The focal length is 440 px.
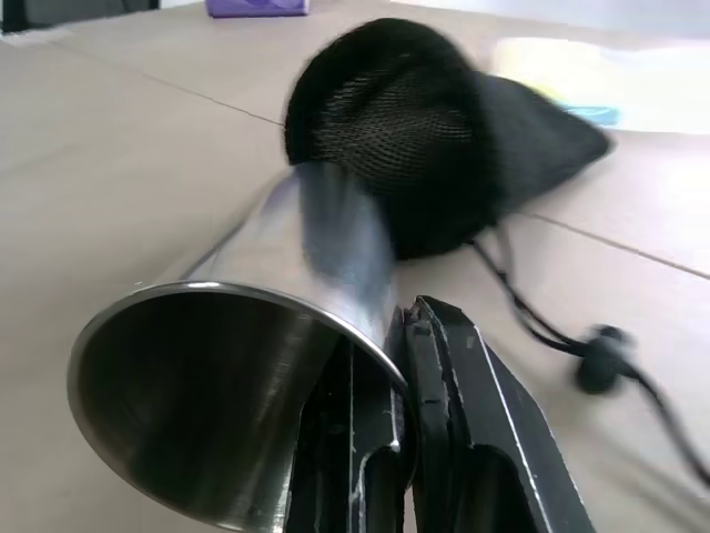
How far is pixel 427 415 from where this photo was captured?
62mm

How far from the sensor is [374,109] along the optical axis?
6.16 inches

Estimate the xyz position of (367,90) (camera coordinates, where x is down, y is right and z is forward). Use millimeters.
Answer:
(-61, 6, 153)

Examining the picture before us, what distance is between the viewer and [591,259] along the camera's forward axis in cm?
19.2

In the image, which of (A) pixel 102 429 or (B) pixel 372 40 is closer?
(A) pixel 102 429

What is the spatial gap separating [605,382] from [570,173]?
13.9 cm

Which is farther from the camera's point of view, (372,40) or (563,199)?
(563,199)

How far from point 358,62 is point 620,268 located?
139 millimetres

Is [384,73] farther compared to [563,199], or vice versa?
[563,199]

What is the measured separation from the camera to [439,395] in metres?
0.064

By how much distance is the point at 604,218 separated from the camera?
0.710 feet

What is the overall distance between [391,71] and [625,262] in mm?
131

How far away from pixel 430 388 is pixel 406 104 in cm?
12.2

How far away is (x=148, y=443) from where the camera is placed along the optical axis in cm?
8.0

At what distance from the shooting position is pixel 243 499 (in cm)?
8.6

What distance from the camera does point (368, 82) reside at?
151 mm

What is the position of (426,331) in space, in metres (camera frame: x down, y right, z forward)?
(0.011, 0.013, 0.076)

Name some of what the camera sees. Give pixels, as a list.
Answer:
- metal cup [239, 379]
